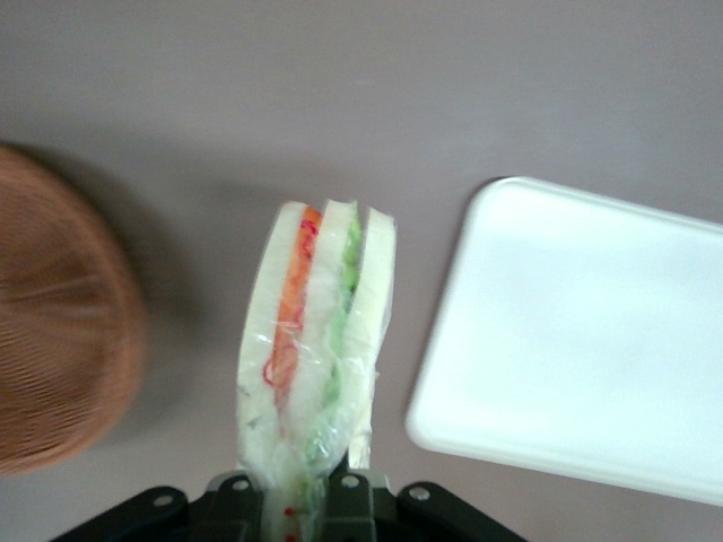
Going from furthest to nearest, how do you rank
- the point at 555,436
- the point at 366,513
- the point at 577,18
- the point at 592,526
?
the point at 592,526
the point at 555,436
the point at 577,18
the point at 366,513

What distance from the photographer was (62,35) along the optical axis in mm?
337

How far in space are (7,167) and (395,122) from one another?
288 mm

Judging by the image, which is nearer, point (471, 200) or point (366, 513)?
point (366, 513)

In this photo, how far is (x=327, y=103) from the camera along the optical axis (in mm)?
350

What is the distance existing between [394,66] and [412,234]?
13.5 centimetres

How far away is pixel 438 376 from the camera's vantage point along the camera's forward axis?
41.0cm

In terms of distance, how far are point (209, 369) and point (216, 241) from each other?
12.4 cm

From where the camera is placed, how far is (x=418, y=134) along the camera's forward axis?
0.357m

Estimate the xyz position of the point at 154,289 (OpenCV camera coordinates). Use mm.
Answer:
(-188, 12, 390)

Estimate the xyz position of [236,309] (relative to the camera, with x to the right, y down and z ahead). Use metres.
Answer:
(-0.115, 0.030, 0.395)

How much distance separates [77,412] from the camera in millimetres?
379

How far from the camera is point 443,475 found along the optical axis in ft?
1.451

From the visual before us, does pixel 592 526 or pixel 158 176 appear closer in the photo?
pixel 158 176

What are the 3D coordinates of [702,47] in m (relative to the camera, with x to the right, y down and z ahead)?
(0.263, -0.178, 0.341)

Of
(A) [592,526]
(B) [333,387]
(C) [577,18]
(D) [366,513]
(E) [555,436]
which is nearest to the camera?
(D) [366,513]

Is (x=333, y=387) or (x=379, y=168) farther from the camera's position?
(x=379, y=168)

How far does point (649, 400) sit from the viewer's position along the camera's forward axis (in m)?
0.420

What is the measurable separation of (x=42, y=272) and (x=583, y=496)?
0.557 m

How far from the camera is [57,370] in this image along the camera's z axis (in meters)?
0.392

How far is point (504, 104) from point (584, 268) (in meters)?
0.158

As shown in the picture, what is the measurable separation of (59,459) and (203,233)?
227mm

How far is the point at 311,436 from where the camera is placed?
0.115m
